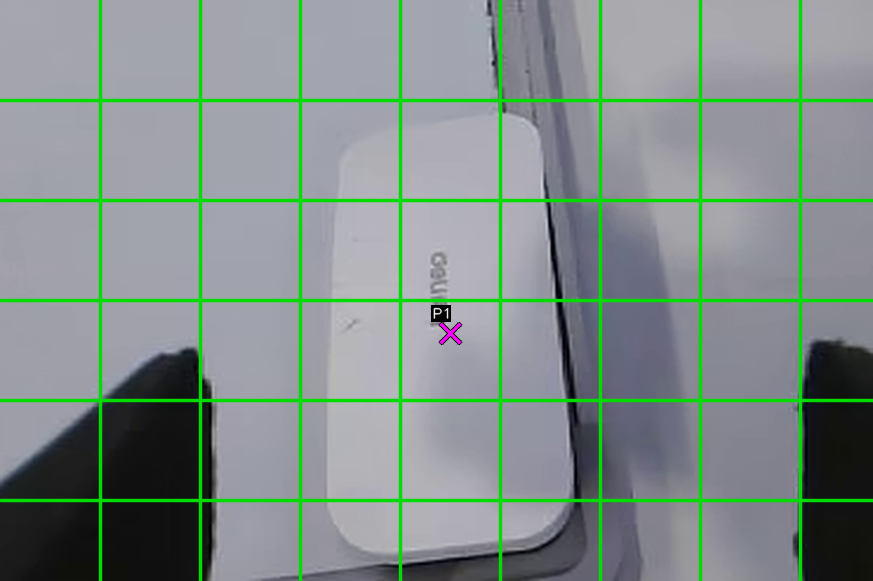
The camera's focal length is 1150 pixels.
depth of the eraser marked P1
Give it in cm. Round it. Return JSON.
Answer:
{"answer_cm": 30}
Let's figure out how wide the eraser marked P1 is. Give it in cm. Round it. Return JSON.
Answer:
{"answer_cm": 6}
